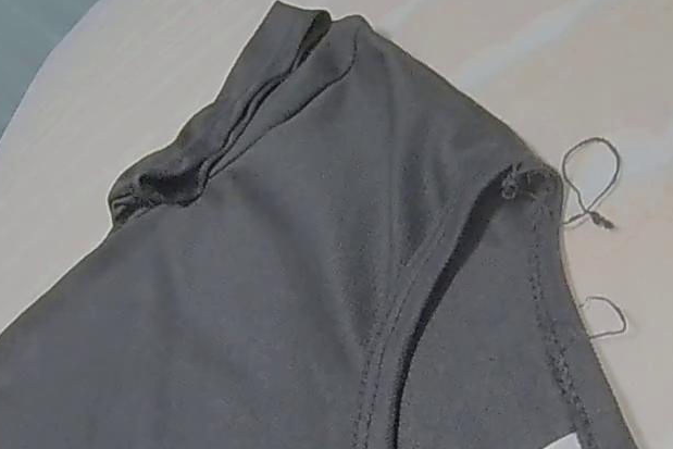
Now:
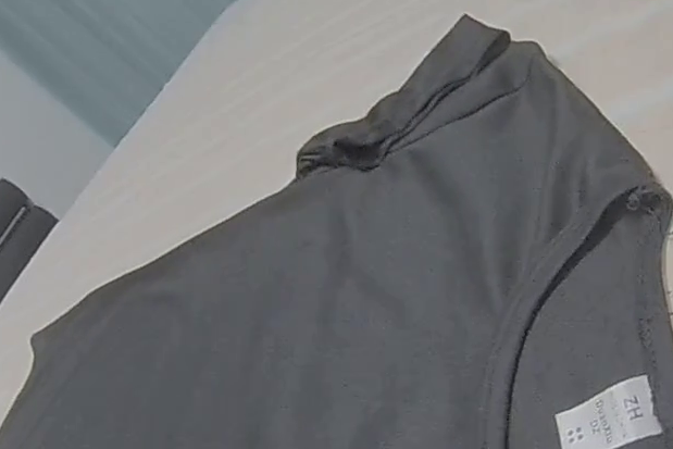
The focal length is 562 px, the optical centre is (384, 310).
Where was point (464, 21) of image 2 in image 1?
[277, 8]
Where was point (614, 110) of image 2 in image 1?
[464, 76]
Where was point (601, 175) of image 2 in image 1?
[461, 159]
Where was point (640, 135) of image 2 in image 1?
[502, 100]
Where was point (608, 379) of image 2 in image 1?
[524, 446]
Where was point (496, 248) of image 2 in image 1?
[344, 279]
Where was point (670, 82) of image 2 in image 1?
[526, 30]
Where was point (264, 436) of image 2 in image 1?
out of view
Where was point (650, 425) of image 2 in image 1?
out of view
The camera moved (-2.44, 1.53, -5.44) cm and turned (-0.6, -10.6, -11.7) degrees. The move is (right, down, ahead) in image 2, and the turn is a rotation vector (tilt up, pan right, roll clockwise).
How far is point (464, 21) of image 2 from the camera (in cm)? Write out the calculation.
Match in image 1: (277, 8)
Lens distortion: too large to triangulate
Estimated depth ≈ 35.7 cm
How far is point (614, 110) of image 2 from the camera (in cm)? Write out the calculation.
Match in image 1: (464, 76)
Lens distortion: too large to triangulate
Estimated depth ≈ 24.6 cm
